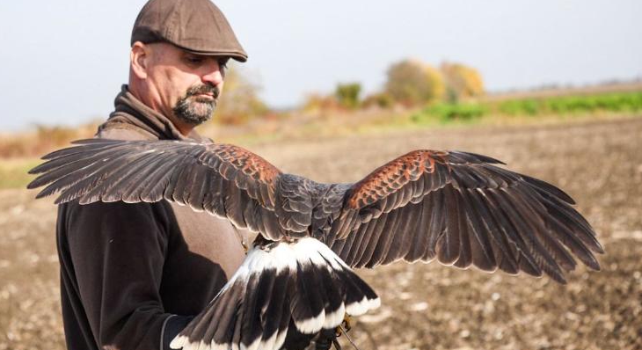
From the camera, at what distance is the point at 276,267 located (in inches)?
89.8

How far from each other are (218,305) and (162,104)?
118cm

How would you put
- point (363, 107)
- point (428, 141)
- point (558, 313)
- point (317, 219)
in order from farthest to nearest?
point (363, 107), point (428, 141), point (558, 313), point (317, 219)

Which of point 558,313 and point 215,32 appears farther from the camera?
point 558,313

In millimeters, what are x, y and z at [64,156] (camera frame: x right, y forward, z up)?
(-920, 2465, 65)

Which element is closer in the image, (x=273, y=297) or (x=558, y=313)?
(x=273, y=297)

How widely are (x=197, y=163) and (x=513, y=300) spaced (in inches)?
243

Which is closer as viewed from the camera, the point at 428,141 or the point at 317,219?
the point at 317,219

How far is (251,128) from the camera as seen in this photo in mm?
45462

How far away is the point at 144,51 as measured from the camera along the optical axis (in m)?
2.94

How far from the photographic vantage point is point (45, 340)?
7461 mm

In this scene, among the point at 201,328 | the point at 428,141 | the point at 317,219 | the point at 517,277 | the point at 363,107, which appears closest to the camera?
the point at 201,328

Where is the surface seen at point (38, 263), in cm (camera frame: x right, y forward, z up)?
(-453, 1102, -142)

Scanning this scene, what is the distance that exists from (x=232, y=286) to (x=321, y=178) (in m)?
15.8

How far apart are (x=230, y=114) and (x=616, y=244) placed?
143 feet

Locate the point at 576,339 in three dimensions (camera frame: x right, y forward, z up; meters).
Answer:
(2.46, 6.67, -1.58)

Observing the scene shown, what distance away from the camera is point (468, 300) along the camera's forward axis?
8.00 metres

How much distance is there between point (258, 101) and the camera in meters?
53.1

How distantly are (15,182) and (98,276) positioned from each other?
21.5 meters

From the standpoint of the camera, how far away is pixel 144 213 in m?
2.51

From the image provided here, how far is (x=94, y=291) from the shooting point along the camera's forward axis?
2.45m

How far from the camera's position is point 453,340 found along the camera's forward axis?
6863 mm

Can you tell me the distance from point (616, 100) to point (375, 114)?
19.2 m
